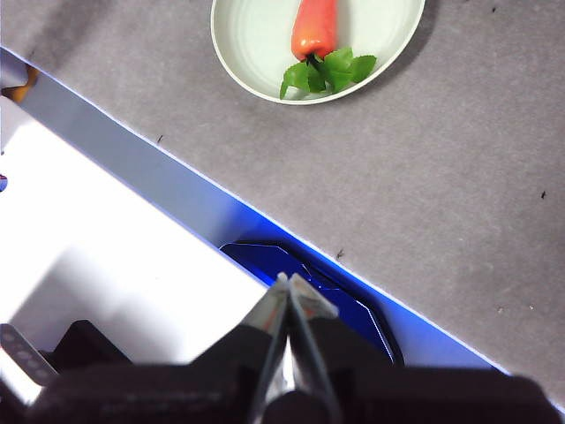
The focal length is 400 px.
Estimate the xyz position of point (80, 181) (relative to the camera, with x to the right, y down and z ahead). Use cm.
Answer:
(-22.3, -3.1, 42.8)

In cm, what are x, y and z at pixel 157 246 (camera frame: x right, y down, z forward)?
(-12.9, 3.5, 38.8)

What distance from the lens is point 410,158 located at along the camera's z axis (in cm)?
34.0

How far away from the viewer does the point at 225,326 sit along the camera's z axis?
356 mm

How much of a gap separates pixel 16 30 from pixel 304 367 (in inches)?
23.35

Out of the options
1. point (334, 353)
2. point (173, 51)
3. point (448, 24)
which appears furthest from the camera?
point (173, 51)

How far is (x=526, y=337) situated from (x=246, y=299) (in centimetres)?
22.2

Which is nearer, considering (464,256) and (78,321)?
(464,256)

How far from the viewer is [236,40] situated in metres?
0.409

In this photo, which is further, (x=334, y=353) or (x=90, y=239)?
(x=90, y=239)

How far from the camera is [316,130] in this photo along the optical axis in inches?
14.52

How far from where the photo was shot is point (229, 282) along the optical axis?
1.190 feet

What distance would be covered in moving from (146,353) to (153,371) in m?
0.352

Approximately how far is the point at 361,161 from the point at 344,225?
2.34 inches

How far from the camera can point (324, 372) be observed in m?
0.077

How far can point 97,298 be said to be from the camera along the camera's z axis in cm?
39.6

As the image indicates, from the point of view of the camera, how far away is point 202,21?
1.393 feet
